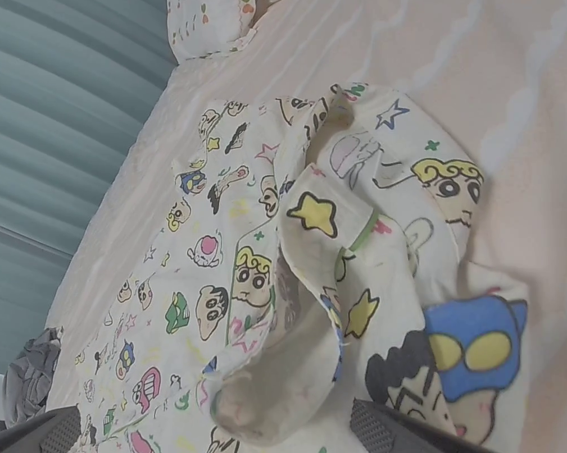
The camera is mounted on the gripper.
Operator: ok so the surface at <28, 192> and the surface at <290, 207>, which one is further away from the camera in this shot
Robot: The surface at <28, 192>.
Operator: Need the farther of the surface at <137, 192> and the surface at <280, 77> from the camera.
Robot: The surface at <137, 192>.
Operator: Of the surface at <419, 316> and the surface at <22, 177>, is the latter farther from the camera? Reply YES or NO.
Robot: YES.
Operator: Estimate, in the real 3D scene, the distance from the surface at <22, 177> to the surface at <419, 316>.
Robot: Approximately 72 inches.
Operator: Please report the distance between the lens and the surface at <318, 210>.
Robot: Approximately 5 inches.
